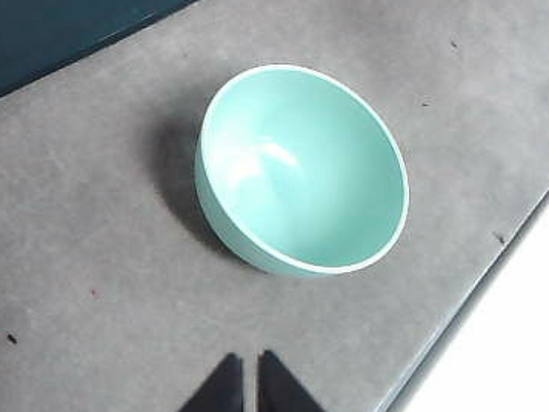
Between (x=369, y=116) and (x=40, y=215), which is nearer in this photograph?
(x=40, y=215)

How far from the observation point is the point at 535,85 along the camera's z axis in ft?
1.881

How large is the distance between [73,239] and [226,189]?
93mm

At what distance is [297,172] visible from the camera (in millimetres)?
418

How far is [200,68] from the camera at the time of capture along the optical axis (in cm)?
42.9

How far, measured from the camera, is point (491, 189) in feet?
1.635

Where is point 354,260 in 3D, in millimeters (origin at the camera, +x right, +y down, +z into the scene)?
(41, 28, 361)

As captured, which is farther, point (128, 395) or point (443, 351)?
point (443, 351)

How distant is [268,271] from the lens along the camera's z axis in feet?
1.174

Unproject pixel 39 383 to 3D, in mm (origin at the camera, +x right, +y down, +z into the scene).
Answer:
(-106, 80, 313)

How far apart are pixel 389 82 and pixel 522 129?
0.390 ft

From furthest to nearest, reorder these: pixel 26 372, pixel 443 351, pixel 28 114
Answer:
pixel 443 351 > pixel 28 114 > pixel 26 372

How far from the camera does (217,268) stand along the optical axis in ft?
1.240

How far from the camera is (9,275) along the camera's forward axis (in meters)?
0.327

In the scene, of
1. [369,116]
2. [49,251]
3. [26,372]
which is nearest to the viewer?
[26,372]

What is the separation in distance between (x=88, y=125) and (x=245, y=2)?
15.3 centimetres

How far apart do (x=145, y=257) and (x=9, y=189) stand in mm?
75

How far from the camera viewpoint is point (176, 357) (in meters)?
0.347

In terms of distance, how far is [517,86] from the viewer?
0.561m

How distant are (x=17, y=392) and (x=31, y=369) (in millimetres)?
12

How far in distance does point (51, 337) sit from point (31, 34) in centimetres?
16.9

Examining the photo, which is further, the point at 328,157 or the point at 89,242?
the point at 328,157

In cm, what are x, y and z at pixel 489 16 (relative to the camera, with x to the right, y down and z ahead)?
(17.7, -15.7, 58.4)
